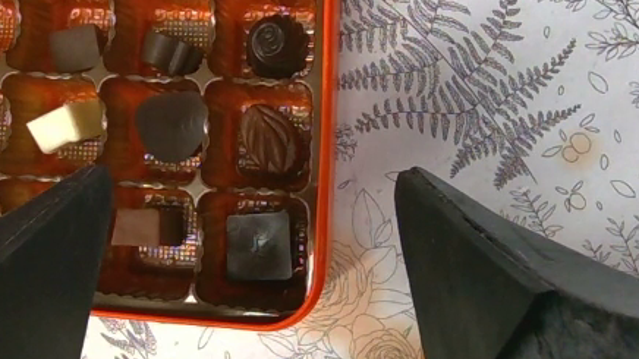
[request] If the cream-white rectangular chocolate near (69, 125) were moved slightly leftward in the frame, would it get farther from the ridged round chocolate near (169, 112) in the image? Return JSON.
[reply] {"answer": "yes"}
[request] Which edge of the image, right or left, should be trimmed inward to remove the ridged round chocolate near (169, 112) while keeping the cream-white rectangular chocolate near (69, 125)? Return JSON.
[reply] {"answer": "right"}
